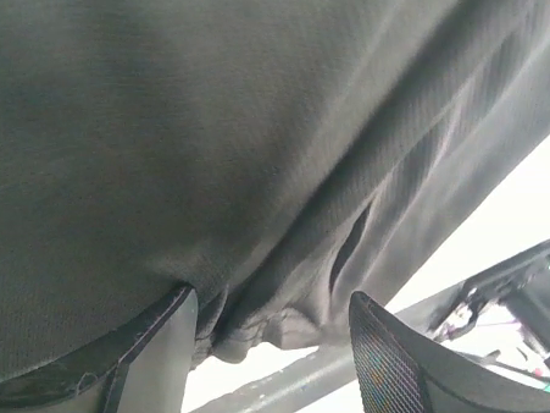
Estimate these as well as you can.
depth reading for pixel (526, 227) (centimetres) = 32.3
direct distance pixel (250, 28)–pixel (11, 279) (centimetres) = 7.4
spatial distance pixel (526, 227) to pixel (140, 75) (centimetres) = 30.8
farther from viewpoint pixel (432, 54) vs pixel (250, 28) = pixel (432, 54)
